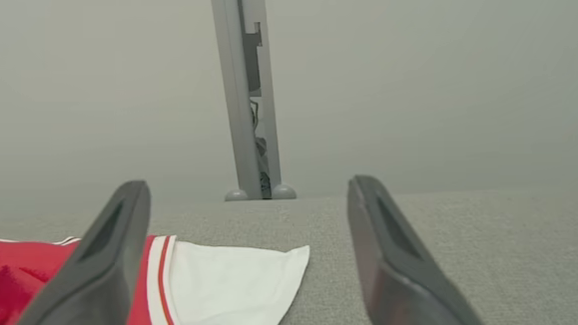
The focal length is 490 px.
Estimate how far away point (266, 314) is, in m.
0.301
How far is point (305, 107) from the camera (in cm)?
71.9
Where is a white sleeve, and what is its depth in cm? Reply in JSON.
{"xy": [236, 282], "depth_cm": 34.2}
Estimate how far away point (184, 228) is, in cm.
43.7
